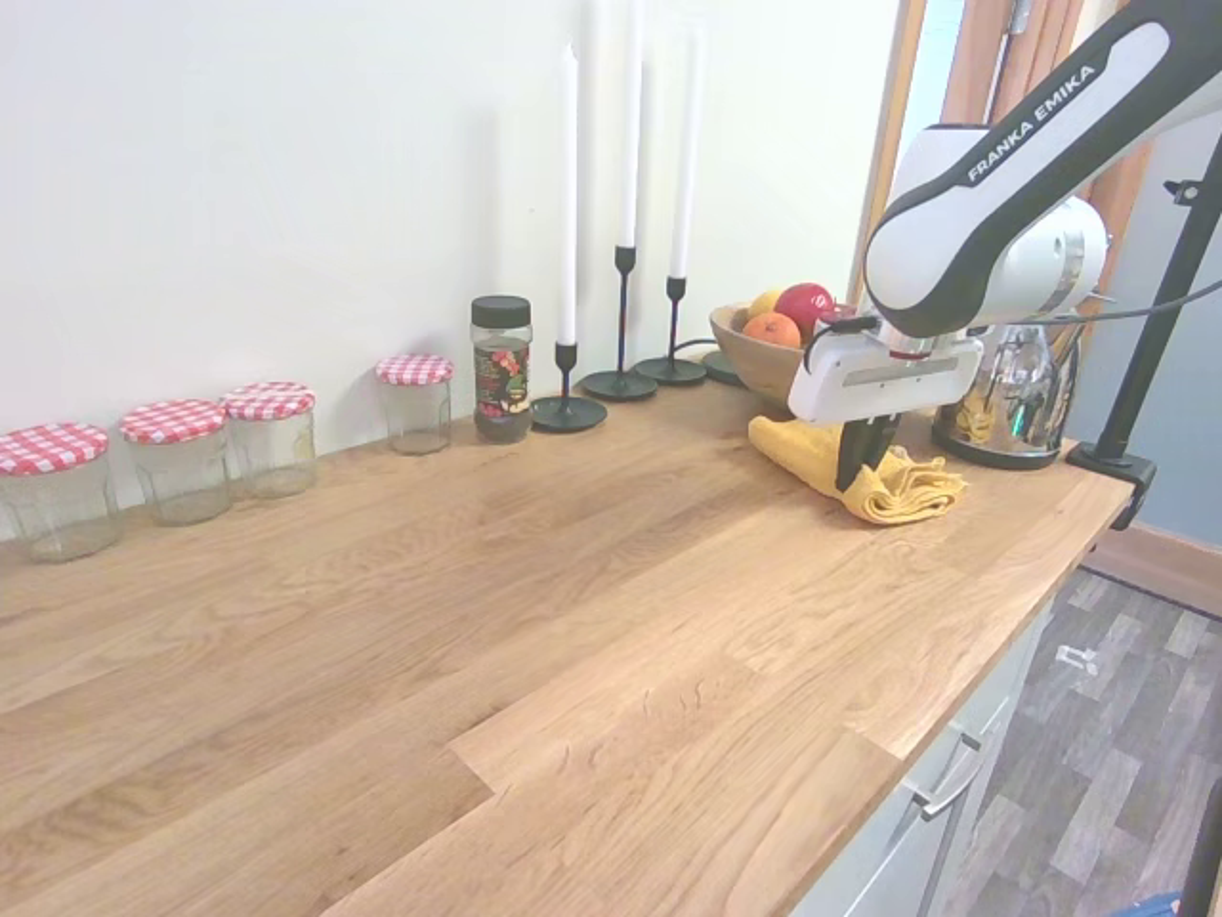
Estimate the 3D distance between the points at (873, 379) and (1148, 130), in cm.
29.9
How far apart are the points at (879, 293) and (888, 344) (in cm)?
13.4
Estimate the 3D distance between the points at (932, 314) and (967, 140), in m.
0.160
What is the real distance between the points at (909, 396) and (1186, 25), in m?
0.371
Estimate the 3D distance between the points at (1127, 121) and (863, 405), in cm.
32.1
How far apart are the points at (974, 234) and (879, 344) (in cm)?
19.5
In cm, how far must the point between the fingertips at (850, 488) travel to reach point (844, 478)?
1.6
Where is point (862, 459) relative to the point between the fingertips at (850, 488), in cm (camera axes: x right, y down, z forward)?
0.0, -3.0, -3.6
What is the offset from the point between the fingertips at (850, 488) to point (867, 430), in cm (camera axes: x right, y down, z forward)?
-0.1, -5.7, -5.6
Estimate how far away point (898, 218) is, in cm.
50.4
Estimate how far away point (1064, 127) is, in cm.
41.3
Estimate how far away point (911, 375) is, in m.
0.687
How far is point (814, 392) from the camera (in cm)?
64.8
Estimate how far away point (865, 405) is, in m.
0.682
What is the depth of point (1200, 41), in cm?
36.0
